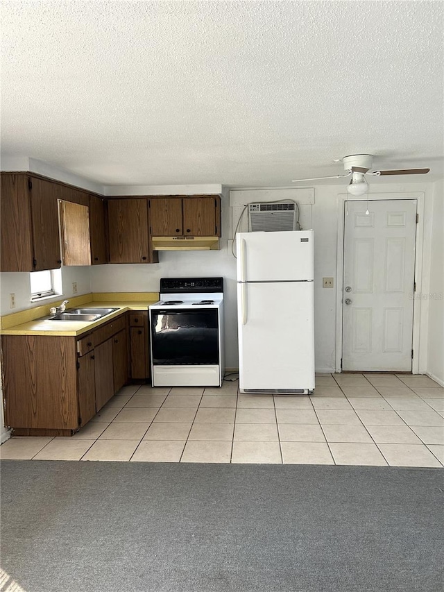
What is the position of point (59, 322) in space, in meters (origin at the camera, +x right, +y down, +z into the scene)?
(-1.38, 0.22, 3.66)

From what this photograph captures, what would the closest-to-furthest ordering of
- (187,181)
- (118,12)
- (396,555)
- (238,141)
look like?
1. (118,12)
2. (396,555)
3. (238,141)
4. (187,181)

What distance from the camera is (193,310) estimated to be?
443 cm

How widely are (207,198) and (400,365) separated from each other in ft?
9.43

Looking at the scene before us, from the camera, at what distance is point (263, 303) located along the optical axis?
4230 mm

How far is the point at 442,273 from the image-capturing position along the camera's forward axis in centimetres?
453

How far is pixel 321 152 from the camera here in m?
3.12

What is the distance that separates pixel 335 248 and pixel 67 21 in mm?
3971

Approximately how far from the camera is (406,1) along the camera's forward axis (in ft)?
4.01

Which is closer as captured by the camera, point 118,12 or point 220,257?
point 118,12

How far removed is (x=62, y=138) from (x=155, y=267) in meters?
2.52

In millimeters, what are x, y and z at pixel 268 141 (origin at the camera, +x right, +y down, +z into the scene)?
(301, -994, 2781)

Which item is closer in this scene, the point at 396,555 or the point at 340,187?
the point at 396,555

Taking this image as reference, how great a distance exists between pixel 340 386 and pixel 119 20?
402 centimetres

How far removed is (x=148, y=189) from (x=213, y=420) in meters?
2.52

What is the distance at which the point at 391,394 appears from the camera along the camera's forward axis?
14.1ft

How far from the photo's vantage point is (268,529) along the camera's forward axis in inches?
89.7

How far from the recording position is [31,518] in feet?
7.88

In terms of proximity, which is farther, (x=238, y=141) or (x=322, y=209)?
(x=322, y=209)

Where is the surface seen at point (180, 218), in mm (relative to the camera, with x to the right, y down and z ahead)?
(-453, -832, 4676)

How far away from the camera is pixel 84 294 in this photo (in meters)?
4.95

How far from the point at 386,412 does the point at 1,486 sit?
304 centimetres

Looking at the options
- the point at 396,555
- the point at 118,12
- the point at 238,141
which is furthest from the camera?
the point at 238,141
